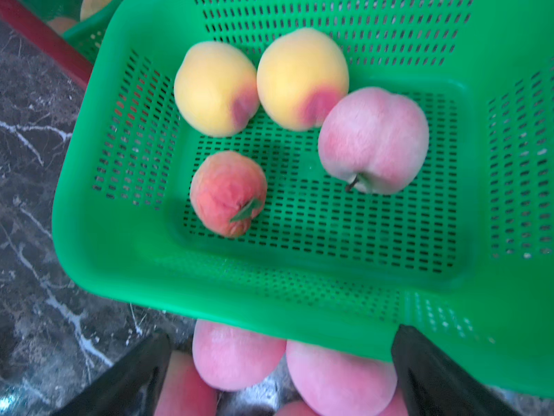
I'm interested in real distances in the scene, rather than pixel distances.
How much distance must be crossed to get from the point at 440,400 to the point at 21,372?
419 millimetres

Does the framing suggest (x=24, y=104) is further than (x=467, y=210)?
Yes

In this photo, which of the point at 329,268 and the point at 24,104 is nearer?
the point at 329,268

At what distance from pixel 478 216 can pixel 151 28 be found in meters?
0.345

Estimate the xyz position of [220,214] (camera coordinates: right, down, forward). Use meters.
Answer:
(-0.046, 0.005, 0.191)

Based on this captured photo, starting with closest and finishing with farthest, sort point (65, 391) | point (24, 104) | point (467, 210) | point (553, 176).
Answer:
1. point (553, 176)
2. point (467, 210)
3. point (65, 391)
4. point (24, 104)

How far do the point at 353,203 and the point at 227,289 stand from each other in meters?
0.141

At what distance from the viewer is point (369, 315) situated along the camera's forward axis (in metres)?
0.137

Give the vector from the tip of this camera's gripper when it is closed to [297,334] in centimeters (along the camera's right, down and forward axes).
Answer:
(0.8, 1.6, 3.6)

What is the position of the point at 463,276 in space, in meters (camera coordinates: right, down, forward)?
(0.162, 0.055, 0.197)

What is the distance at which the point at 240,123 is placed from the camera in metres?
0.230

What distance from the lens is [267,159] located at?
0.843ft

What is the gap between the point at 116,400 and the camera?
6.7cm

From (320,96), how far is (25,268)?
40.4 cm

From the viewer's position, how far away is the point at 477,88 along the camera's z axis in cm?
21.5

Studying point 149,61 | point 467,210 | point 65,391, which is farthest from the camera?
point 65,391

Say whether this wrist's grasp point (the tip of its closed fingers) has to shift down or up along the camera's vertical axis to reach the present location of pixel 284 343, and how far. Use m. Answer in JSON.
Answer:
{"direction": "down", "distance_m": 0.050}

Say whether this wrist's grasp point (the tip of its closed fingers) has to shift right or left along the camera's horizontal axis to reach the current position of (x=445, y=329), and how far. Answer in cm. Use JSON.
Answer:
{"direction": "right", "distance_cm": 9.3}

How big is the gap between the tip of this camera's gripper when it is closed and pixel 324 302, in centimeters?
6.1

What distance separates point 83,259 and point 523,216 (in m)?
0.324

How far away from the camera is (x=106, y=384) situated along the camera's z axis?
0.220 ft

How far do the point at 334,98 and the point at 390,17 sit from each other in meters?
0.084

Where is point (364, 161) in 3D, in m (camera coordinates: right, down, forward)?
(0.063, -0.031, 0.164)

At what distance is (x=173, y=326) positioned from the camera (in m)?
0.250

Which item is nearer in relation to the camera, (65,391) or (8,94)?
(65,391)

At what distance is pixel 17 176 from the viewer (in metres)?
0.337

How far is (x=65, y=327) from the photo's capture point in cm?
27.7
